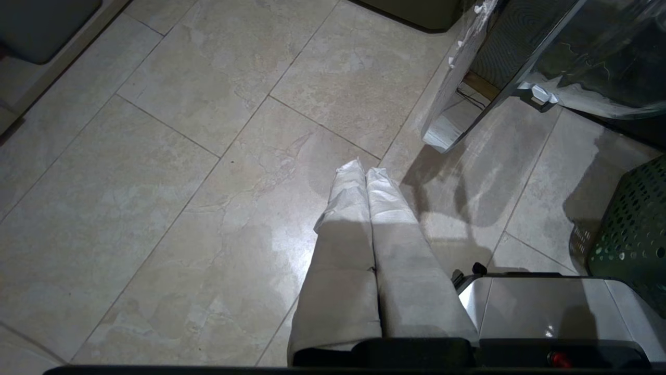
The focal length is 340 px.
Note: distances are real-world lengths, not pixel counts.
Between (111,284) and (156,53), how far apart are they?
588mm

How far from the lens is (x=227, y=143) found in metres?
0.829

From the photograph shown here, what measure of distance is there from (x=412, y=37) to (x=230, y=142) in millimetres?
560

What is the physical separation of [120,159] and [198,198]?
0.218 meters

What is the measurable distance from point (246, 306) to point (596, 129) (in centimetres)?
96.6

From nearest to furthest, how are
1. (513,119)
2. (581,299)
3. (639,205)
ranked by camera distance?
(581,299) → (639,205) → (513,119)

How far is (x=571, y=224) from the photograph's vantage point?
799 mm

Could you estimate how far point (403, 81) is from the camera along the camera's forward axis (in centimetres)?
88.0

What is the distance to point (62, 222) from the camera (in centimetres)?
76.5

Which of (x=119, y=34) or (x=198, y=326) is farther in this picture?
(x=119, y=34)

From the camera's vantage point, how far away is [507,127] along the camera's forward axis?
855 millimetres

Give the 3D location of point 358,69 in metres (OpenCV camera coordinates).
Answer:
(0.068, -0.322, 0.888)

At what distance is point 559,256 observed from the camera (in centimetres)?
77.9

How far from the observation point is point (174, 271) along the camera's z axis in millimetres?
745

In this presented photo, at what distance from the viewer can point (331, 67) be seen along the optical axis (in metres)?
0.888

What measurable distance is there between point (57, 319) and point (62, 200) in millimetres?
264

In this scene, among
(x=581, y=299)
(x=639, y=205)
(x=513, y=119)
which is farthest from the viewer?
(x=513, y=119)

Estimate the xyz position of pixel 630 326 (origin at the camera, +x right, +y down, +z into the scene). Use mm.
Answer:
(464, 210, 519)

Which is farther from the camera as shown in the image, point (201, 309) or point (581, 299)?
point (201, 309)

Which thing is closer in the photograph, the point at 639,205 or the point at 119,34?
the point at 639,205

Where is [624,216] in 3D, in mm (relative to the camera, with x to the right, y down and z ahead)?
(632, 54, 720)

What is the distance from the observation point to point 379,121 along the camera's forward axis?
85.2 cm

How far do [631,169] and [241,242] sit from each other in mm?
976
